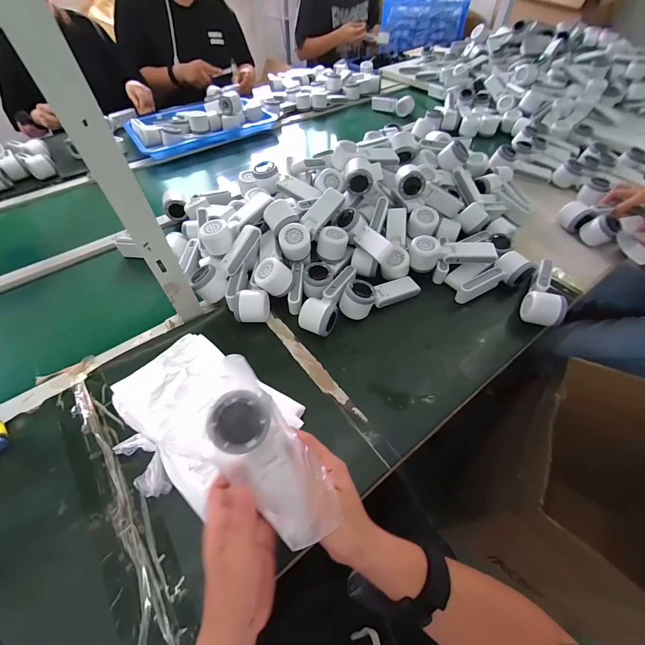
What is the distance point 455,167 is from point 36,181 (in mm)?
1174

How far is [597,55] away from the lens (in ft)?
3.54

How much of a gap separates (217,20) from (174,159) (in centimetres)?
88.9

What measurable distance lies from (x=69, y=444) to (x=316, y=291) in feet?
1.47

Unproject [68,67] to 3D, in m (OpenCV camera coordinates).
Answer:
(-0.239, -0.240, 0.290)

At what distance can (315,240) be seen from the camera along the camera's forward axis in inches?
24.68

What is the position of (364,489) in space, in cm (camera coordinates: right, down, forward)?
(5.6, 22.0, 40.9)

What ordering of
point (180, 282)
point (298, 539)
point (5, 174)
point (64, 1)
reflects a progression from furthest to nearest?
point (64, 1) > point (5, 174) > point (180, 282) > point (298, 539)

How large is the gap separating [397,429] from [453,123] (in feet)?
3.56

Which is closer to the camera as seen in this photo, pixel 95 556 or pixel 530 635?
pixel 530 635

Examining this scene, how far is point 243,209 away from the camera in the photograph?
0.63 metres

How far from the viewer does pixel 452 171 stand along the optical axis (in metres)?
0.74

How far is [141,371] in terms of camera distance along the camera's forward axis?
448 millimetres

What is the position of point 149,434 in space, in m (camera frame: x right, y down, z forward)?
(-0.226, 0.148, 0.405)

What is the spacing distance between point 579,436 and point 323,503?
3.209 ft

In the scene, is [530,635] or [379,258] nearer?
[530,635]

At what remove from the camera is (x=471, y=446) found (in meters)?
1.00

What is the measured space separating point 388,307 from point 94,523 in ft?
1.79

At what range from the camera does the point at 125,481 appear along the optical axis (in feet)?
1.36

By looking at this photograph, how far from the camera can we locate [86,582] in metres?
0.36

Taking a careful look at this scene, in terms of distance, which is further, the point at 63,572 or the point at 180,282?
the point at 180,282

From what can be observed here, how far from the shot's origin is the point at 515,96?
105.1 centimetres

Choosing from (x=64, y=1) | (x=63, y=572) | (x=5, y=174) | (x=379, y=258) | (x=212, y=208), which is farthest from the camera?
(x=64, y=1)
